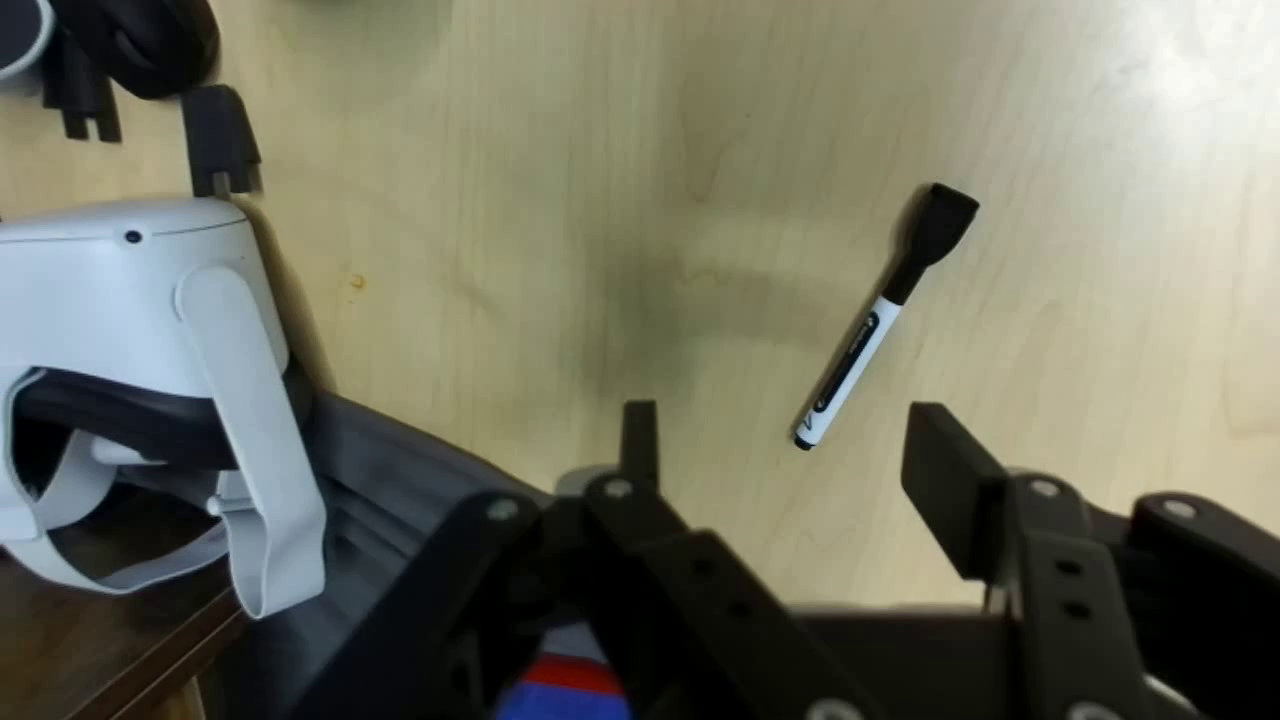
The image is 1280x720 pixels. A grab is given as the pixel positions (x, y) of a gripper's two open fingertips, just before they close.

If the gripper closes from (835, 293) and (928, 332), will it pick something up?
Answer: Yes

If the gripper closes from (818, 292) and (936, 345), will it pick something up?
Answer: Yes

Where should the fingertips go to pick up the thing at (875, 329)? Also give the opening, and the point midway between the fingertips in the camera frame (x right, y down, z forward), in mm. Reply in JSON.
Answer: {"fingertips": [[836, 312], [905, 343]], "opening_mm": 32, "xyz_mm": [97, -14, 318]}

